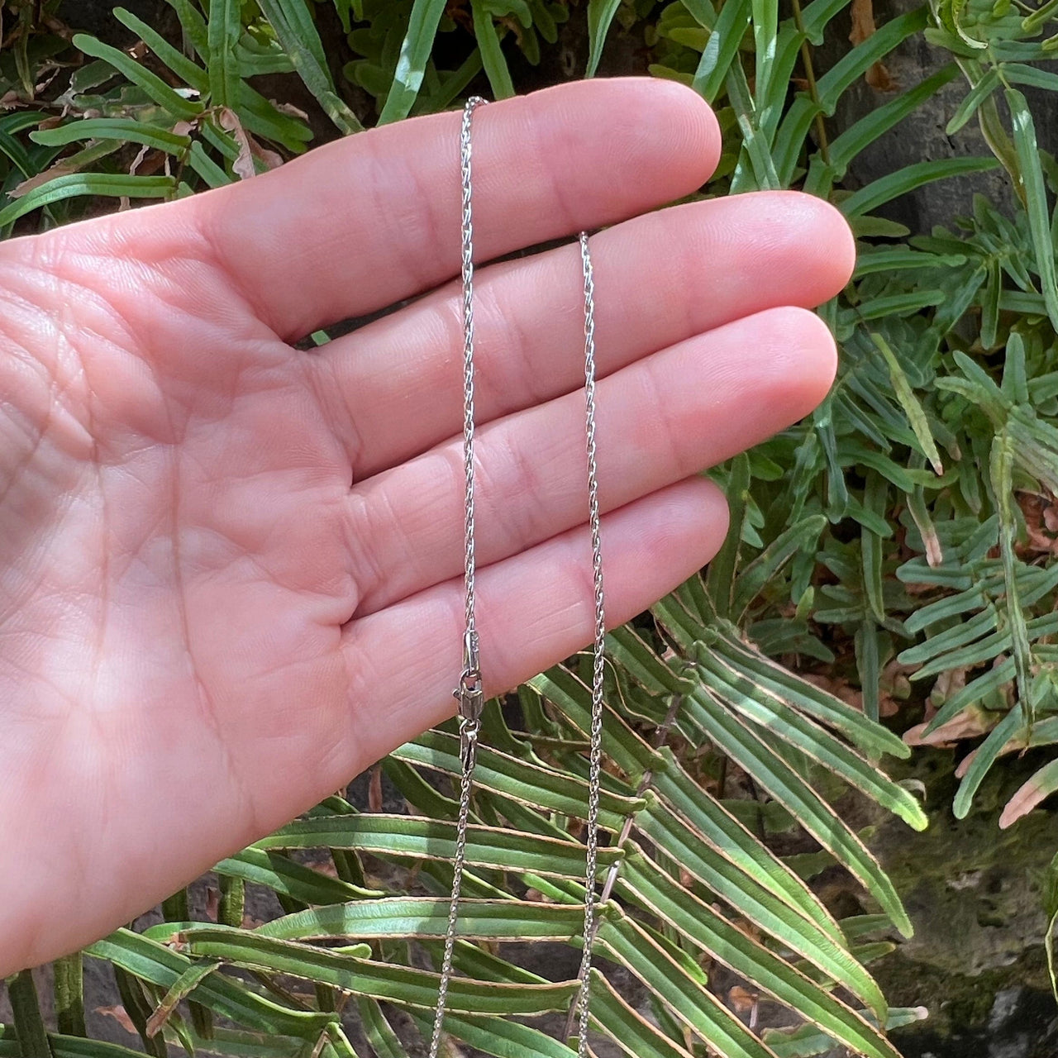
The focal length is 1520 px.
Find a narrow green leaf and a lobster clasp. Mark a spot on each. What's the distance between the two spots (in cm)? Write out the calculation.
Narrow green leaf: pixel (374, 974), depth ~ 22.5 cm
Lobster clasp: pixel (469, 701), depth ~ 22.4 cm
Difference in the image plane ~ 4.3 cm
Depth difference = 22.5 - 22.4 = 0.1 cm
Distance = sqrt(difference in the image plane**2 + depth difference**2) = sqrt(4.3**2 + 0.1**2) = 4.3 cm
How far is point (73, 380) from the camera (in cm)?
22.1
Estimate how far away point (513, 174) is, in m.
0.221
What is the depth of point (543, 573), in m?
0.227
